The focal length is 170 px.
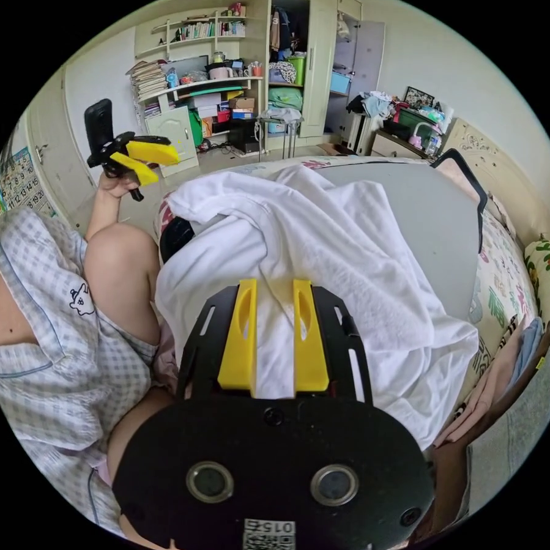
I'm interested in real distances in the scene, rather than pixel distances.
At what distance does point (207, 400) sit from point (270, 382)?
112mm

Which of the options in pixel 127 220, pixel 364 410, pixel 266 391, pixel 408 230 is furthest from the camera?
pixel 127 220

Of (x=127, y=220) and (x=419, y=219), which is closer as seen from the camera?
(x=419, y=219)

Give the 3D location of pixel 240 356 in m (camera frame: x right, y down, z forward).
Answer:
(-0.015, 0.034, 0.067)

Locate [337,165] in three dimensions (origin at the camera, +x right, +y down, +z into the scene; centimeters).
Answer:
(18.0, -32.3, 43.1)

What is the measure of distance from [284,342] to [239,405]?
0.120m

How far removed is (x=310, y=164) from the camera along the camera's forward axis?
1.516ft

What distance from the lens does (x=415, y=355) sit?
0.151 meters

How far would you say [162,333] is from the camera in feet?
1.459

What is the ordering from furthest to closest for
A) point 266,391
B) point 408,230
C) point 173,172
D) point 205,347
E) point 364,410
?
point 173,172, point 408,230, point 266,391, point 205,347, point 364,410

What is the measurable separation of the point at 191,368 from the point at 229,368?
1.7 centimetres

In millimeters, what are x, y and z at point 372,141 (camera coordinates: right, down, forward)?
(1053, -1480, 1375)

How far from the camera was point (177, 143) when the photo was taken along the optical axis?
134.6 centimetres

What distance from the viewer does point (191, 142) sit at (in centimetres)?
142.5

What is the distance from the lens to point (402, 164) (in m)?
0.608

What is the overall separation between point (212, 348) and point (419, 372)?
225 mm

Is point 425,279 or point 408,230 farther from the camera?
point 408,230

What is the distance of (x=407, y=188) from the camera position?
402 millimetres

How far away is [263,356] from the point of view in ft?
0.504

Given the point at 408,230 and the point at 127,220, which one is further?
the point at 127,220

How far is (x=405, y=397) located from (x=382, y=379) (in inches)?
1.61

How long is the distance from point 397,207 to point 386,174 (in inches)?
8.81

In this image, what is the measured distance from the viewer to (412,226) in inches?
11.31
